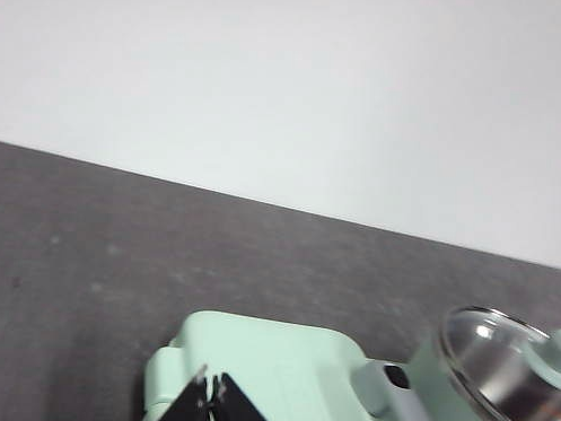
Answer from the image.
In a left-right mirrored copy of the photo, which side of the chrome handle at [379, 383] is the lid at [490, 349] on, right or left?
Left
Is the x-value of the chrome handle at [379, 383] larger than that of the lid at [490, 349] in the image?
No
